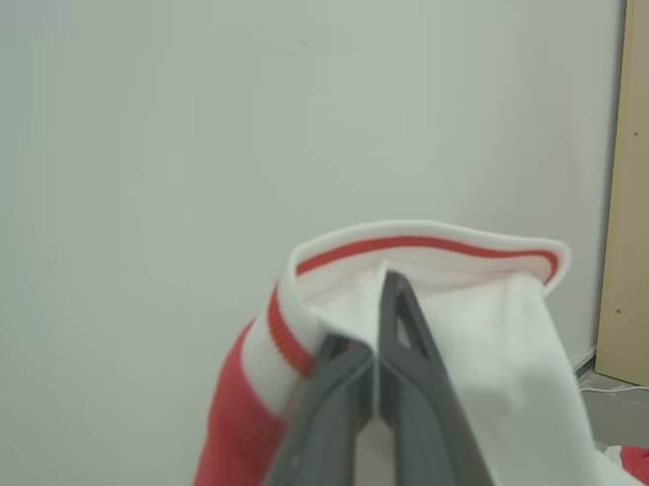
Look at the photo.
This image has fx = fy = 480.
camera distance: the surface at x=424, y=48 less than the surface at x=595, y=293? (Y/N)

Y

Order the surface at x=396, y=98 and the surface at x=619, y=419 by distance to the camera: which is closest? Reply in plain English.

Pretty sure it's the surface at x=396, y=98.

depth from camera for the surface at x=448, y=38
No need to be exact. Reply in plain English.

30 inches.

